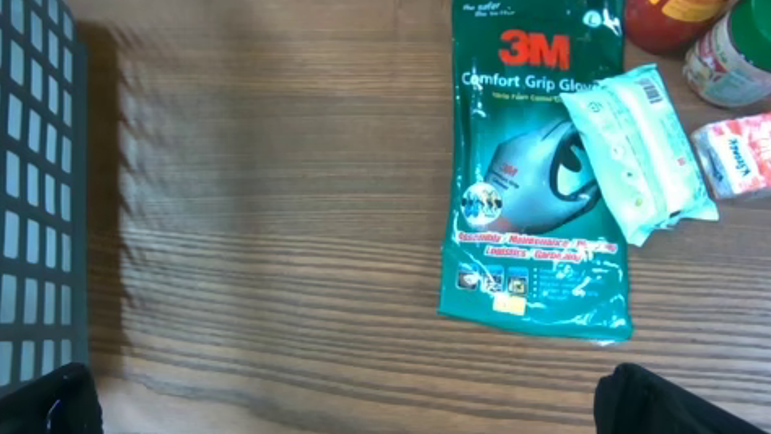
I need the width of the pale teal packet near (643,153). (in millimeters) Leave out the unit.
73

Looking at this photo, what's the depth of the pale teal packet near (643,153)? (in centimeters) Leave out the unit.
37.1

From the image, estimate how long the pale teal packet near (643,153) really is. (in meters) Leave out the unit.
0.114

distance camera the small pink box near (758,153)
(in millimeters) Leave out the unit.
377

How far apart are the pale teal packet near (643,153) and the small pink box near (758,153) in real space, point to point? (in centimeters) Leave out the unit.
8.8

